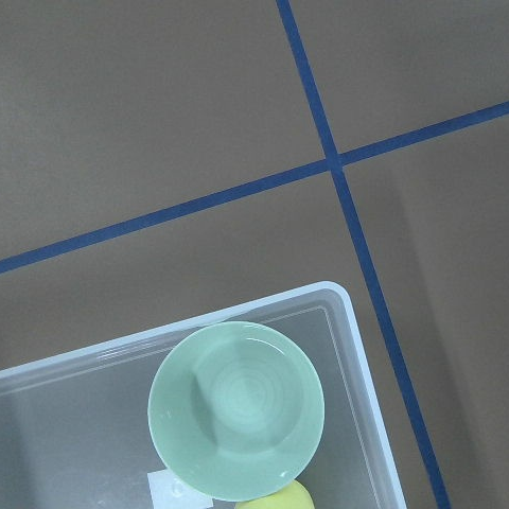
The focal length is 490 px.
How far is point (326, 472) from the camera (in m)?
0.374
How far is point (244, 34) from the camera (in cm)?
40.1
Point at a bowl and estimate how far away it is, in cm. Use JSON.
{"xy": [235, 407], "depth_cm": 37.5}
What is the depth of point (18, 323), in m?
0.386
